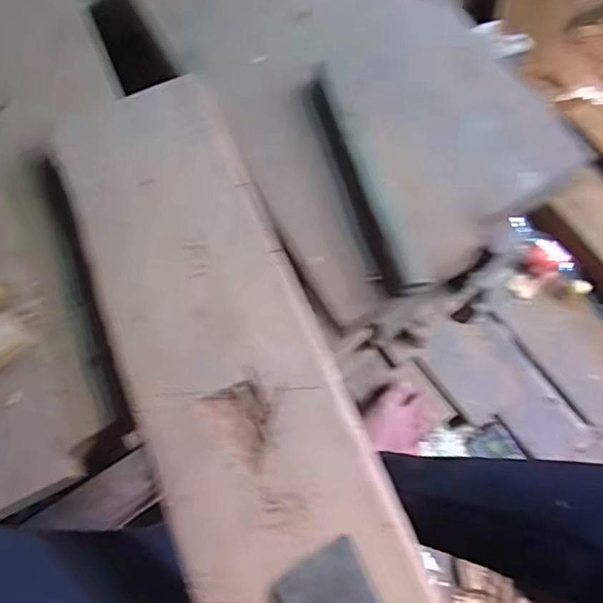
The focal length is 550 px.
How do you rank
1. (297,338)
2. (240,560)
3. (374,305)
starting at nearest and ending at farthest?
1. (240,560)
2. (297,338)
3. (374,305)

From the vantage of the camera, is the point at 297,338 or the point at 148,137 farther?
the point at 148,137

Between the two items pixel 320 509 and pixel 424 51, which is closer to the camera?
pixel 320 509

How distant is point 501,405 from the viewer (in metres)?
1.030

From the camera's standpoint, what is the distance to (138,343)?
0.326m

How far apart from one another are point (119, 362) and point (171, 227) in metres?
0.093

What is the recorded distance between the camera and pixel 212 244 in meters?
0.349

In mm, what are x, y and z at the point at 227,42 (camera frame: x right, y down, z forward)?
(-60, -207, 425)

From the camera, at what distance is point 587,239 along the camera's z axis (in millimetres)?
1085

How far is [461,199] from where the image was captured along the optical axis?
0.390 meters

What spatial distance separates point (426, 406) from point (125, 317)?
0.587 m

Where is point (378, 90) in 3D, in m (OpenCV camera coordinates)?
(0.056, -0.158, 0.410)

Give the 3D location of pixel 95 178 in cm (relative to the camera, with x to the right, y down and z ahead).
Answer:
(-14.1, -8.4, 35.9)

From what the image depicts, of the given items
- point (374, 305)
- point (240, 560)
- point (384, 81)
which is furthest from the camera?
point (384, 81)

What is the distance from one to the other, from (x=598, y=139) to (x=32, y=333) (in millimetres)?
1063

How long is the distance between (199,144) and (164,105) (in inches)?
1.64

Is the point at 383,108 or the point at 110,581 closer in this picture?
the point at 110,581

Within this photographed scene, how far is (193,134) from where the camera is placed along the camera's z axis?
378mm

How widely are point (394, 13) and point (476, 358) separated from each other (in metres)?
0.718

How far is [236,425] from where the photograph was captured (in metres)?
0.321

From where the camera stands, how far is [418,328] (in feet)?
1.786

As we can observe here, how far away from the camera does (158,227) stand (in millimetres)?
350

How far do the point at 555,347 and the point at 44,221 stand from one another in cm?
98.6
